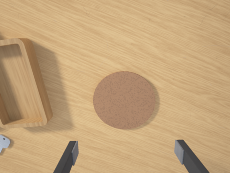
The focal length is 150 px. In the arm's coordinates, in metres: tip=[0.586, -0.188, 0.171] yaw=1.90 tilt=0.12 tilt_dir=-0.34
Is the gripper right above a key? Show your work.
Key: at (4, 142)
Where the gripper would land: (126, 108)
Offset right in the image ≈ -0.218 m
Offset up in the image ≈ -0.072 m
Image right, in the arm's axes = (cos(yaw), sin(yaw)) = (cos(1.90), sin(1.90)) = (-0.323, 0.946)
Image up, in the arm's axes = (-sin(yaw), cos(yaw)) = (-0.946, -0.323)
Move = offset right · image right + offset up · image up = -0.218 · (-0.323, 0.946) + (-0.072) · (-0.946, -0.323) = (0.139, -0.183) m
Goal = tip + move = (0.586, -0.188) + (0.139, -0.183) = (0.725, -0.371) m
Length of the move = √(0.139² + (-0.183)²) = 0.230 m
Lined up (within 0.02 m)? 0.230 ≥ 0.02, so no
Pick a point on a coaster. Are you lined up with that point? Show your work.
Coaster: at (124, 100)
Where the gripper would land: (126, 108)
Offset right in the image ≈ -0.004 m
Offset up in the image ≈ 0.013 m
Image right, in the arm's axes = (cos(yaw), sin(yaw)) = (cos(1.90), sin(1.90)) = (-0.323, 0.946)
Image up, in the arm's axes = (-sin(yaw), cos(yaw)) = (-0.946, -0.323)
Move = offset right · image right + offset up · image up = -0.004 · (-0.323, 0.946) + 0.013 · (-0.946, -0.323) = (-0.011, -0.008) m
Goal = tip + move = (0.586, -0.188) + (-0.011, -0.008) = (0.575, -0.196) m
Length of the move = √((-0.011)² + (-0.008)²) = 0.014 m
Lined up (within 0.02 m)? 0.014 < 0.02, so yes
